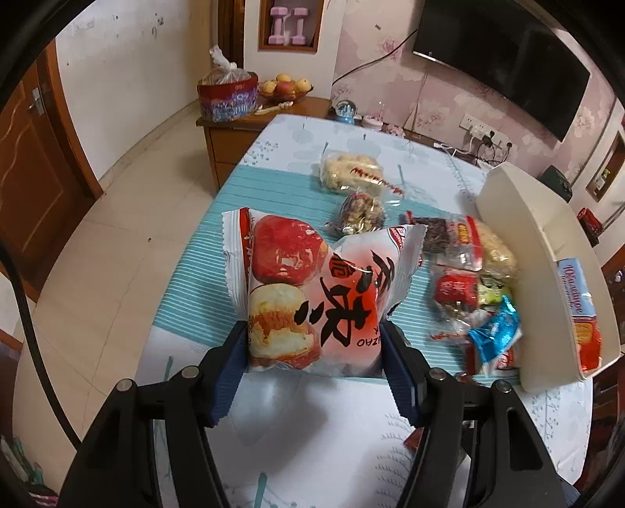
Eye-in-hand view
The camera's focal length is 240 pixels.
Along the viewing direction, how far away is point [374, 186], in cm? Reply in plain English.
In camera coordinates, point [374, 186] has a depth of 23.5 cm.
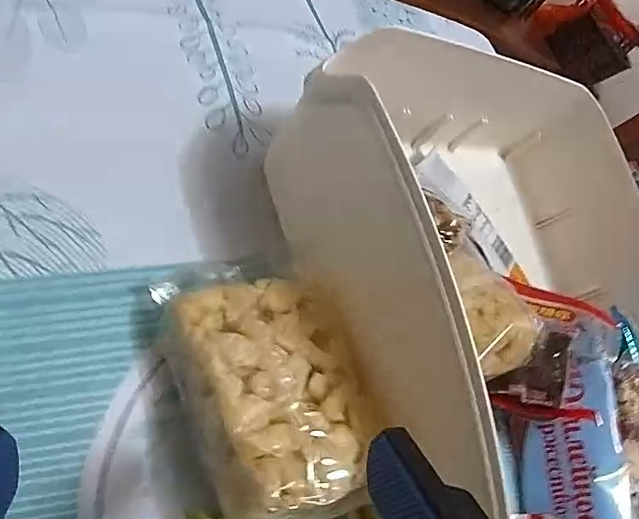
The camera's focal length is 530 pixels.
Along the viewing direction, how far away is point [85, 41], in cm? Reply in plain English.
In camera coordinates, point [85, 41] has a depth of 22.0 cm.
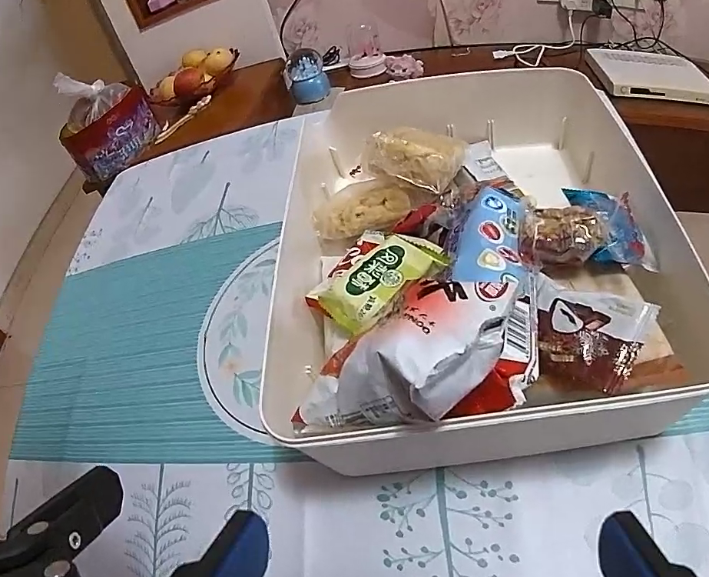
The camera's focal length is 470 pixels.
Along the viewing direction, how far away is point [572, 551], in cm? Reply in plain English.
In camera coordinates, point [572, 551] has a depth of 21.2 cm.
